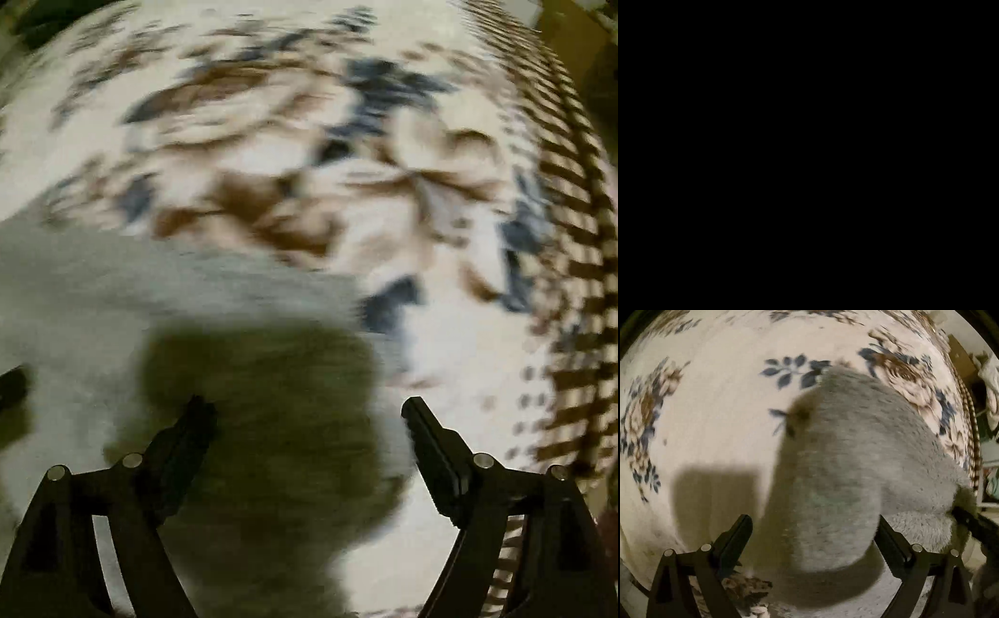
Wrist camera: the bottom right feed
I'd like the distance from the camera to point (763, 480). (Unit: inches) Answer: The camera is 5.7 inches from point (763, 480).
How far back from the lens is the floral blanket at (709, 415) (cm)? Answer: Depth: 13.9 centimeters.
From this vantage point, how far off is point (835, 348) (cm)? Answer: About 18.3 centimeters.
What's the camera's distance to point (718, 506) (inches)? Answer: I'd say 5.1 inches.
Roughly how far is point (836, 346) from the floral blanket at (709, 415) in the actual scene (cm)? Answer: roughly 20.7 centimeters
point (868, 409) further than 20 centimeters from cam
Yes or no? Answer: No.
